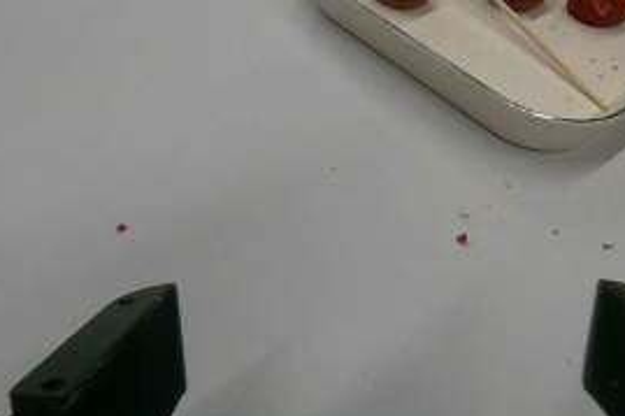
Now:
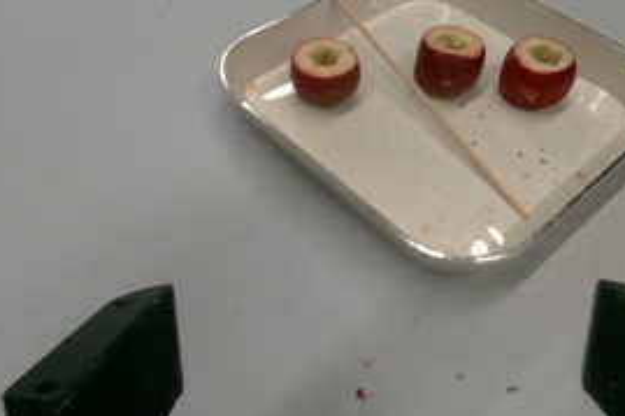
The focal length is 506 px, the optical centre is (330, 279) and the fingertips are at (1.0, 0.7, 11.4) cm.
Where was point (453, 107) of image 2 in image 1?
[525, 19]
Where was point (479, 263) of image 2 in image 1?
[569, 125]
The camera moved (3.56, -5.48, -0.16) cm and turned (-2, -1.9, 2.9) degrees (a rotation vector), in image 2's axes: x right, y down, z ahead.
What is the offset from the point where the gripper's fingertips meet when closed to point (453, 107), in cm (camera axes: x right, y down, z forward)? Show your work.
Match in image 1: (525, 19)
Lens distortion: small
Without the rotation = (525, 19) rotated by (2, 1.9, -2.9) degrees = (534, -18)
Disparity in y = -18 − 107 = -125 px
Pixels from centre = -18 − 279 = -297 px
Depth = (focal length × move down − pixels from centre × move ahead) / disparity = (506 × (-5.48) − (-297) × (-0.16)) / (-125) = (-2772.88 − 47.52) / (-125) = -2820.4 / (-125) = 22.6 cm
Right of the camera = (x − centre x) × depth / focal length = (453 − 330) × 22.6 / 506 = 5.5 cm
Down from the camera = (y − centre y) × depth / focal length = (107 − 279) × 22.6 / 506 = -7.7 cm
From the fingertips = (right, down, depth) − fingertips = (5.5, -7.7, 22.6) − (1.0, 0.7, 11.4) = (4.5, -8.4, 11.2) cm
Between the fingers? no
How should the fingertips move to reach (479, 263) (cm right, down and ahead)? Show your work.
Match in image 1: (569, 125)
Lens distortion: small
Without the rotation = (569, 125) rotated by (2, 1.9, -2.9) degrees = (584, 90)
Disparity in y = 90 − 263 = -173 px
Pixels from centre = 90 − 279 = -189 px
Depth = (focal length × move down − pixels from centre × move ahead) / disparity = (506 × (-5.48) − (-189) × (-0.16)) / (-173) = (-2772.88 − 30.24) / (-173) = -2803.12 / (-173) = 16.2 cm
Right of the camera = (x − centre x) × depth / focal length = (479 − 330) × 16.2 / 506 = 4.8 cm
Down from the camera = (y − centre y) × depth / focal length = (263 − 279) × 16.2 / 506 = -0.5 cm
From the fingertips = (right, down, depth) − fingertips = (4.8, -0.5, 16.2) − (1.0, 0.7, 11.4) = (3.8, -1.2, 4.8) cm
Between the fingers? no
